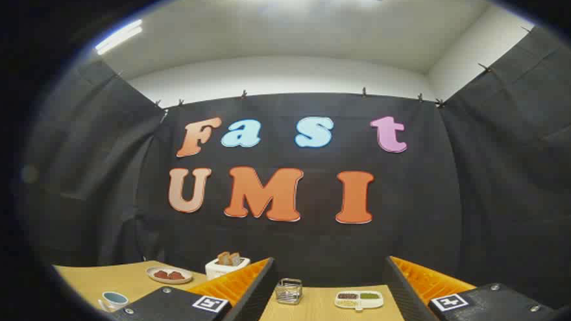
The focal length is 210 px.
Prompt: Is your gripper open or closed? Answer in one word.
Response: Open

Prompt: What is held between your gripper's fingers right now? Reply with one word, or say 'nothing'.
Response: Nothing

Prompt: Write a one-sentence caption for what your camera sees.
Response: A gripper faces a wooden table with a few kitchen items in front of a black curtain displaying the words "Fast UMI" in colorful letters.

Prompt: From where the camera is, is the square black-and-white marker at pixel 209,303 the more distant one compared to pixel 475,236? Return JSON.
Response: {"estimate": false}

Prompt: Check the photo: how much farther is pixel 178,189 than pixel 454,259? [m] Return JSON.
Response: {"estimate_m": 0.420}

